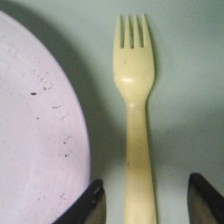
The left/right gap between the gripper fingers and the cream-white speckled plate @ x=17, y=140 measures 8.6 cm left.
The TCP must translate sideways to align with the yellow fork @ x=135, y=140, by 0.9 cm left.
The along-axis distance from the fingertips to the yellow fork @ x=135, y=140 works out to 6.3 cm.
